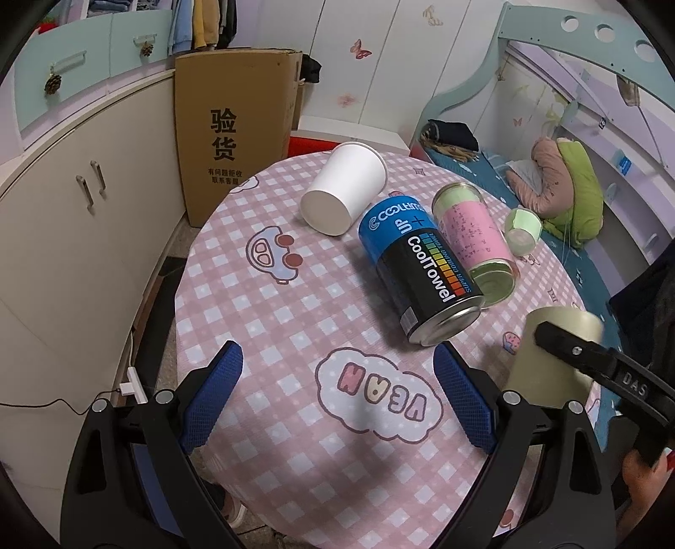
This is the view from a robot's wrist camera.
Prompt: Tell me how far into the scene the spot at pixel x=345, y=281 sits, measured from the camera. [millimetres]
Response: ~224 mm

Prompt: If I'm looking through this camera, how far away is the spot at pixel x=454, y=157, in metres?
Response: ~1.325 m

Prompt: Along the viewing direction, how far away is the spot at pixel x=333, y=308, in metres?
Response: ~0.203 m

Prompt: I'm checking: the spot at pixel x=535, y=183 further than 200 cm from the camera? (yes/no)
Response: no

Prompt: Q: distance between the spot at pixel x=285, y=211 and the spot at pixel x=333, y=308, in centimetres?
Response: ~12.4 cm

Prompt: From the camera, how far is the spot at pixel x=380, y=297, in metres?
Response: ~0.220 m

